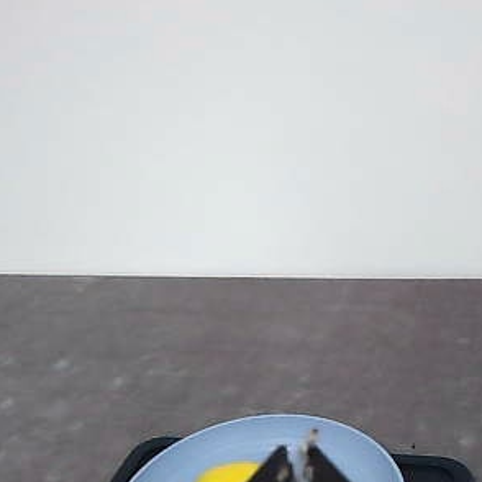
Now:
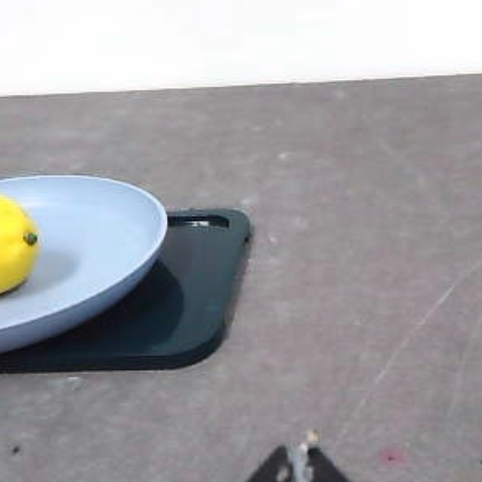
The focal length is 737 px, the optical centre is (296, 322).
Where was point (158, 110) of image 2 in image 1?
[369, 308]
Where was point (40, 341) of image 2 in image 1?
out of view
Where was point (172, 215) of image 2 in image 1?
[400, 462]
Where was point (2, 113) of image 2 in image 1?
[233, 301]
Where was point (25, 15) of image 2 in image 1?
[256, 214]
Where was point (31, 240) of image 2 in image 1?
out of view
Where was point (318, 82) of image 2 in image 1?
out of view
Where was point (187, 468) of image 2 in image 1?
out of view
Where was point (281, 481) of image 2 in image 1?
on the gripper
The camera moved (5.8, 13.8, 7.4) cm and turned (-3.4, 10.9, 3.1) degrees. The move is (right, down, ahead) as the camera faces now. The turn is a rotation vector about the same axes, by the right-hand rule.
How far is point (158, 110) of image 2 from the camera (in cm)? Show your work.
Match in image 1: (369, 308)
Lens distortion: small
With the camera's turn undone = (369, 308) rotated by (3.4, -10.9, -3.1) degrees = (226, 264)
Shift in y = 264 - 110 = 154 px
Pixels from centre = 264 - 322 = -58 px
Depth = (focal length · move down - pixels from centre · move ahead) / shift = (737 · 13.8 - (-58) · 7.4) / 154 = (10170.6 - (-429.2)) / 154 = 10599.8 / 154 = 68.8 cm
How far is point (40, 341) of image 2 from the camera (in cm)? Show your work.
Match in image 1: out of view, so can't triangulate
Estimated depth ≈ 37.6 cm
